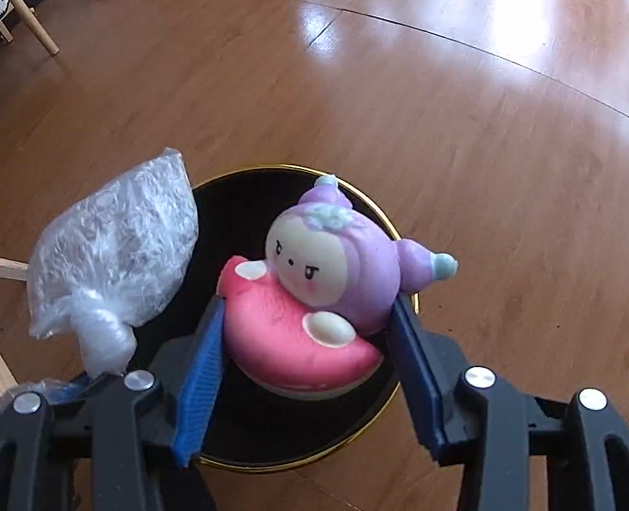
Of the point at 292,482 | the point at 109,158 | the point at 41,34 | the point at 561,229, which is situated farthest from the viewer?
the point at 41,34

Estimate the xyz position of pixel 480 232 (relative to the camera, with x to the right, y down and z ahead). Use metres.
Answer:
(0.235, -0.028, 0.523)

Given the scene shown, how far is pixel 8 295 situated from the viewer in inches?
24.72

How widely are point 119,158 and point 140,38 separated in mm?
425

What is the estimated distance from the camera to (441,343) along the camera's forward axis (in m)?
0.09

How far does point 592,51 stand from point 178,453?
956mm

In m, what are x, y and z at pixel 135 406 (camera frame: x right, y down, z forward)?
(-0.036, 0.032, 0.070)

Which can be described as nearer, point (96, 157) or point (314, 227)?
point (314, 227)

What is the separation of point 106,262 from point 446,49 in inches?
28.81

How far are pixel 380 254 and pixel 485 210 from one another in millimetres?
481

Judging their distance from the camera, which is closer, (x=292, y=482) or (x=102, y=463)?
(x=102, y=463)

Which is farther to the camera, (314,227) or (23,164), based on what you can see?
(23,164)

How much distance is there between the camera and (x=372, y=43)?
2.280 ft

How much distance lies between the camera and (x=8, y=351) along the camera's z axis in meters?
0.58

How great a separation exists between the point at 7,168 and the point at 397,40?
1.00 m

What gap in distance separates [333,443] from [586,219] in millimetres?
508

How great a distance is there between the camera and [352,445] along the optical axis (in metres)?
0.45

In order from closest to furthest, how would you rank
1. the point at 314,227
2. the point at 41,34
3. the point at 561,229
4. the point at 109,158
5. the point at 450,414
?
the point at 450,414
the point at 314,227
the point at 561,229
the point at 109,158
the point at 41,34

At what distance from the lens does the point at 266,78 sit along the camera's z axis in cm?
70.2

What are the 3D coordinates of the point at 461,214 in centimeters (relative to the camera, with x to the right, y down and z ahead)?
(21.3, -5.6, 53.8)

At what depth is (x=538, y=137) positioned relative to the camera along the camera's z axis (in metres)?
0.56

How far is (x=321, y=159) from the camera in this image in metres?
0.61

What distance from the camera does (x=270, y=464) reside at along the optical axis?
0.779 ft
